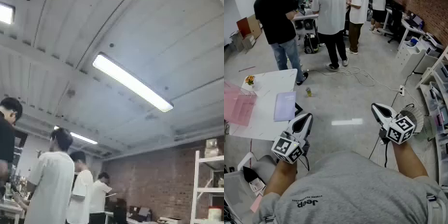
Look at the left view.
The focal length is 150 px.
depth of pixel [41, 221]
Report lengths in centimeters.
86.0
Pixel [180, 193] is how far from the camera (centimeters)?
229.6
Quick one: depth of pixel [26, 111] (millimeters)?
3754
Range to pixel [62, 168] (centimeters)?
112.4
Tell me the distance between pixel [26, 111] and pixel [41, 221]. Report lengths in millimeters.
3434
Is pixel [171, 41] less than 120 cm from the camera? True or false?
False
